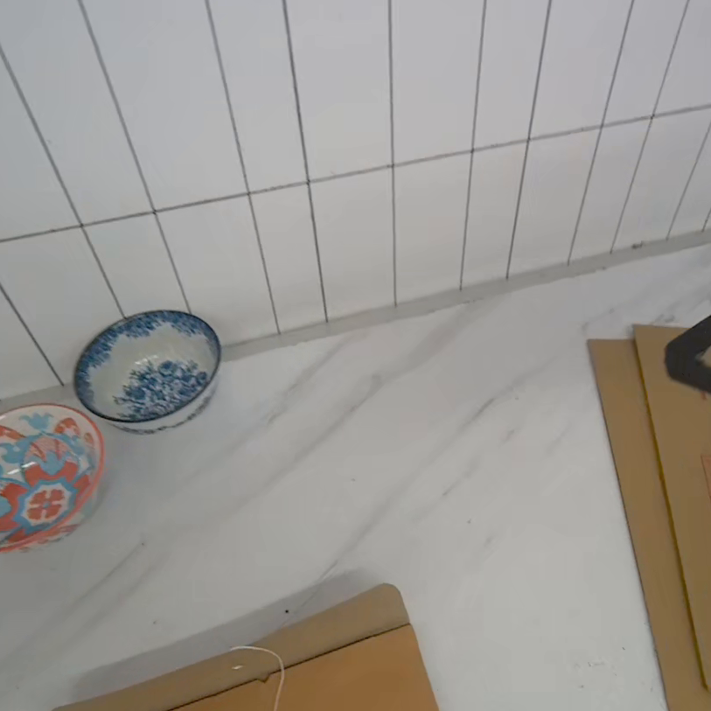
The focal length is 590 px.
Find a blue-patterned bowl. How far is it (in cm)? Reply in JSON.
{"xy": [147, 369], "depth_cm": 51.9}
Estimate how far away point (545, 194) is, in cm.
58.8
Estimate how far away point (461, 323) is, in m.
0.590
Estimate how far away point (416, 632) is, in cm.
41.4
